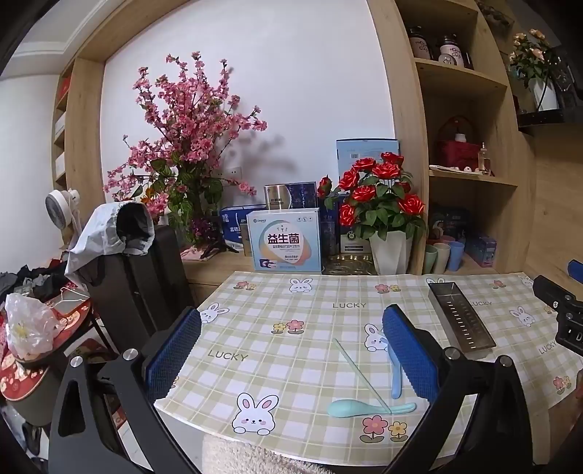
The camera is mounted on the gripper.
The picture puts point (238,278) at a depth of 80 cm.
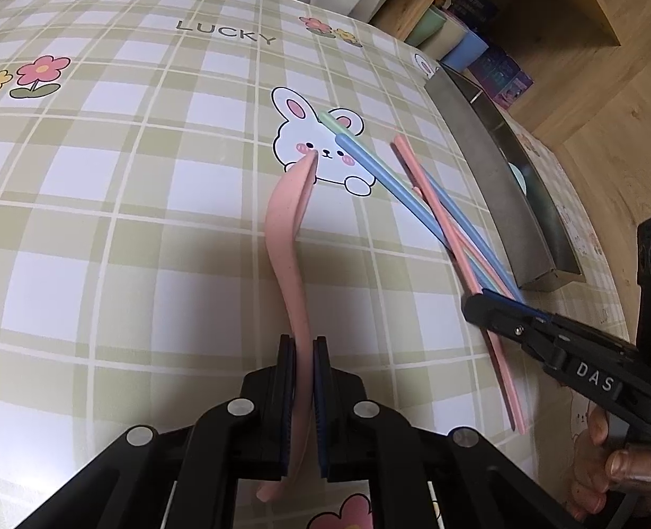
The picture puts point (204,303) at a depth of 12 cm.
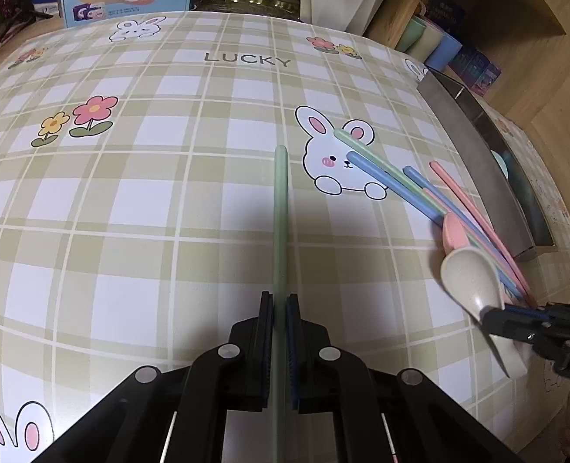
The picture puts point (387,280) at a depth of 16 cm.
